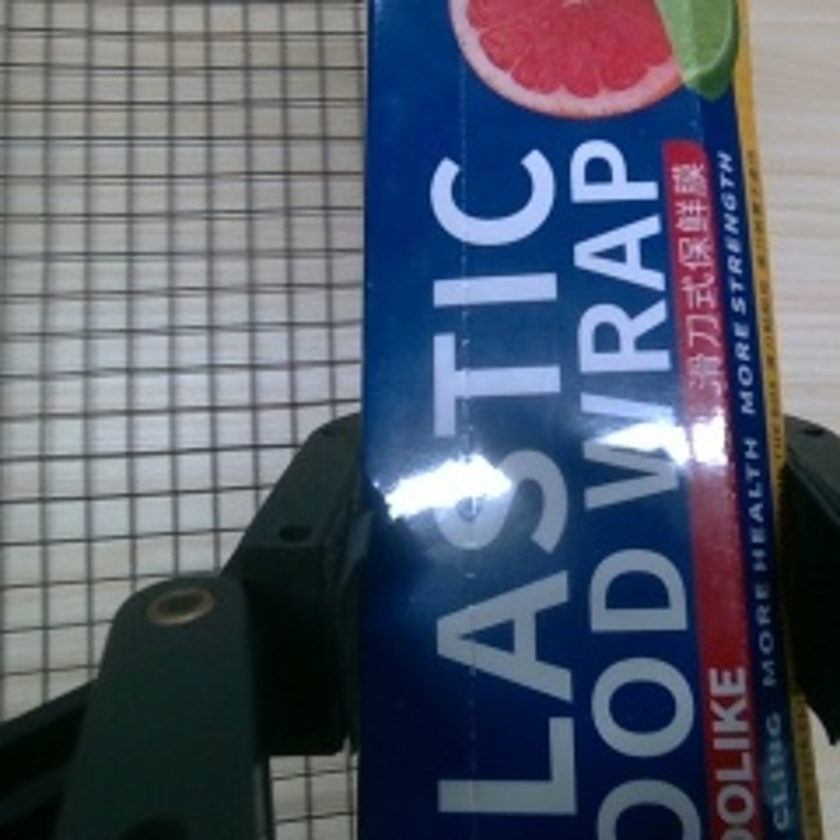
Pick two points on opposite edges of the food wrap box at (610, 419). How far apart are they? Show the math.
Real size ≈ 4.6 cm
Edge pixels: (365, 419), (778, 419)
Size in pixels = 778 − 365 = 413 px
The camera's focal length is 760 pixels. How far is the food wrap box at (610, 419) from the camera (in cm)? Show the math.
Depth = focal length × real size / size in pixels = 760 × 4.6 / 413 = 8.5 cm
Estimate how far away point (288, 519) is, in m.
0.076
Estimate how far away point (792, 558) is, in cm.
8.3
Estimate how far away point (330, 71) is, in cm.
26.6
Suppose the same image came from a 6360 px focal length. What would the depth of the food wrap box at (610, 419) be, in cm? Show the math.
Depth = focal length × real size / size in pixels = 6360 × 4.6 / 413 = 70.8 cm
